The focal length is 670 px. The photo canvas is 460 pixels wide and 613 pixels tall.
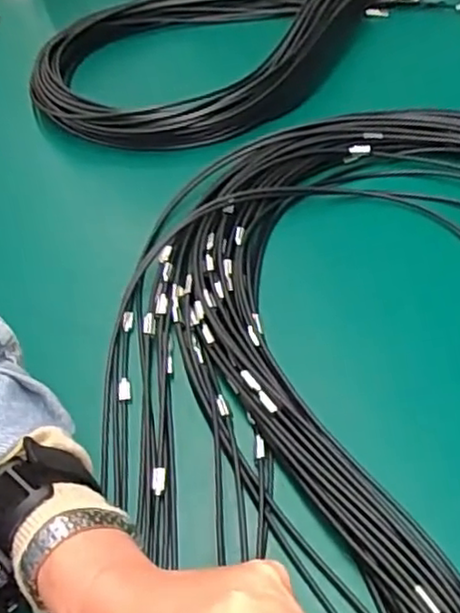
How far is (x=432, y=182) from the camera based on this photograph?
57.3 cm

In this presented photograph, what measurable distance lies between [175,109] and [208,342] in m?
0.243

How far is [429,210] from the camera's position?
0.555 m

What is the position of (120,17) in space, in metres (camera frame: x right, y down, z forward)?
(-0.118, -0.310, 0.731)

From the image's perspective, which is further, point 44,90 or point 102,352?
point 102,352

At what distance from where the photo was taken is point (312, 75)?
65.9cm

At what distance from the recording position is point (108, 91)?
79.1 centimetres

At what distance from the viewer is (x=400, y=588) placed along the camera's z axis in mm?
350

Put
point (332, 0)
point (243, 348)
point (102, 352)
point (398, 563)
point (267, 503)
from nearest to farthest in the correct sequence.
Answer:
1. point (398, 563)
2. point (267, 503)
3. point (243, 348)
4. point (332, 0)
5. point (102, 352)

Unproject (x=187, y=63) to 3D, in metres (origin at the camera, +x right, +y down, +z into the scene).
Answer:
(-0.049, -0.275, 0.772)

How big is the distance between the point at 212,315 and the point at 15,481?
7.38 inches

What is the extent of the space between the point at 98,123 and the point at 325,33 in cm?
24.2

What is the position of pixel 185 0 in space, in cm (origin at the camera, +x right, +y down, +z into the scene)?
(-5.1, -34.9, 77.9)

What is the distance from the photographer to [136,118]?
60.0 centimetres

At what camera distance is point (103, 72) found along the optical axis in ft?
2.538

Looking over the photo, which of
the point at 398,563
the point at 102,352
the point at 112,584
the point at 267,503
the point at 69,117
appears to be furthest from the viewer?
the point at 102,352

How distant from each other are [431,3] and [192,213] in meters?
0.434

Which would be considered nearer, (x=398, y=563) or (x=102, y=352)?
(x=398, y=563)

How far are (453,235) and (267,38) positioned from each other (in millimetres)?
353

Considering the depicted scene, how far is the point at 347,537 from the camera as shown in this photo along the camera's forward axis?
1.232ft

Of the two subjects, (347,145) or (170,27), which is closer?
(347,145)

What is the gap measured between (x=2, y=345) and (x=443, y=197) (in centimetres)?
37.2

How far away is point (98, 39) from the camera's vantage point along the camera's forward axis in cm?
73.9
